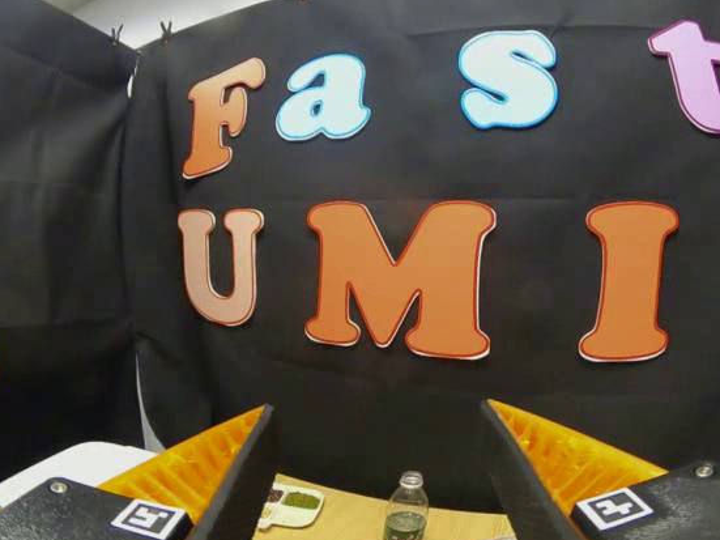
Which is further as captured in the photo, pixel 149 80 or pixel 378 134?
pixel 149 80

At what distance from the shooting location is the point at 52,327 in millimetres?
829

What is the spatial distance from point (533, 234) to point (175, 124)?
95.8 cm

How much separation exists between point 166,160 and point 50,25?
64.2 cm

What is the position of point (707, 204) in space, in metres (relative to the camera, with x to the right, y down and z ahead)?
(0.579, -0.102, 0.517)

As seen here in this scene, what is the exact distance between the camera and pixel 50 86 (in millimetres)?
817

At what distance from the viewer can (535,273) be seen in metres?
0.643

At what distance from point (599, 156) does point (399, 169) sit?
362mm

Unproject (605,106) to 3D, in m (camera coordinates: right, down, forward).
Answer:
(0.432, -0.312, 0.591)

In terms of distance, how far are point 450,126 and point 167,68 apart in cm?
92.2

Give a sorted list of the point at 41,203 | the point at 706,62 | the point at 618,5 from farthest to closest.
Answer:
the point at 41,203 → the point at 618,5 → the point at 706,62

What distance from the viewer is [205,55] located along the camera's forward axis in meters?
0.994

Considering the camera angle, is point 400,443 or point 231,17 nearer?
point 400,443

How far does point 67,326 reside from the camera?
2.817 ft

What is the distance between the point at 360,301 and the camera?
76.9 centimetres

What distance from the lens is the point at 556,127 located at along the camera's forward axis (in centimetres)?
62.9

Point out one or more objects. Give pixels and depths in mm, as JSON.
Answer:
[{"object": "little bottle", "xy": [404, 514], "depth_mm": 465}]

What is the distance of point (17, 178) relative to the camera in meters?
0.760
